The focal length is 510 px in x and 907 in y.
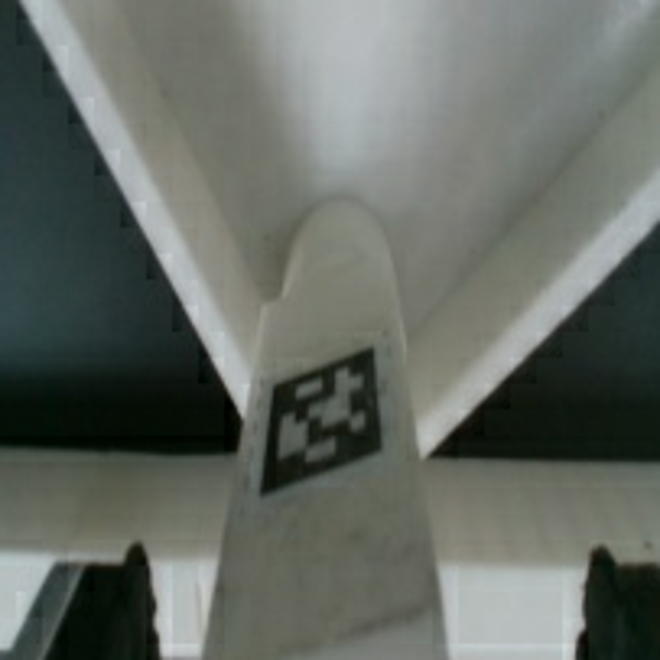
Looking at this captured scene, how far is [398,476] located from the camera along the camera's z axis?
7.7 cm

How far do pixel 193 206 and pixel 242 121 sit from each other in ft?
0.064

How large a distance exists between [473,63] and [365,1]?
0.030m

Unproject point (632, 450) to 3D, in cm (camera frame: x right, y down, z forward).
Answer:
(9.9, 2.2, 16.8)

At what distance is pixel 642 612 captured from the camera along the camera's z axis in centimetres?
7.2

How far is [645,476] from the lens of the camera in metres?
0.165

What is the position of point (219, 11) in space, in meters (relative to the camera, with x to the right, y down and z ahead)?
(-0.028, -0.046, 0.132)

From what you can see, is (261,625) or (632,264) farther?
(632,264)

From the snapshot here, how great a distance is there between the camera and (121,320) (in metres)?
0.157

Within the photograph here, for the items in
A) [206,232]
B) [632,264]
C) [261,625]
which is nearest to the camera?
[261,625]

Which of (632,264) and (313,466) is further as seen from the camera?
(632,264)

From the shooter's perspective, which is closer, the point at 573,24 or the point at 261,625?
the point at 261,625

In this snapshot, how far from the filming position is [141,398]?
0.537ft

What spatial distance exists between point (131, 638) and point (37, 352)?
104mm

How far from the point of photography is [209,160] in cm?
14.2

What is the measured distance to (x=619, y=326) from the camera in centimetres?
15.8

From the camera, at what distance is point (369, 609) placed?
65 mm

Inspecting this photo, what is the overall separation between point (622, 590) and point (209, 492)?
0.115 metres

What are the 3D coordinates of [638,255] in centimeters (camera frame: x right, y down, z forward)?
(9.2, -1.3, 15.2)

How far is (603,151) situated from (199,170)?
4.19 inches

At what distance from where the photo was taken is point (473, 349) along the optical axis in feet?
0.438

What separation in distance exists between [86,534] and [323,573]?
0.341ft

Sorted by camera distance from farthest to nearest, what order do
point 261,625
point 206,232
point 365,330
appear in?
point 206,232 > point 365,330 > point 261,625
